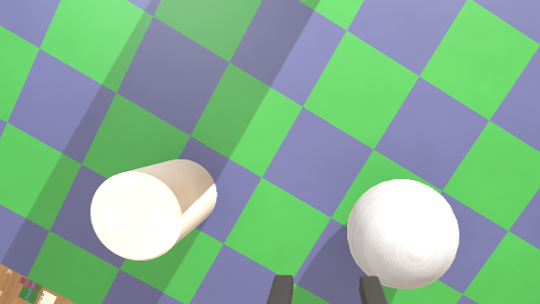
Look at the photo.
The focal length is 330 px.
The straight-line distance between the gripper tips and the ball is five centimetres.
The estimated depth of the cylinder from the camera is eighteen centimetres.
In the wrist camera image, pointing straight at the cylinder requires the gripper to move up.
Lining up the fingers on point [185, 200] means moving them eight centimetres left and four centimetres up.
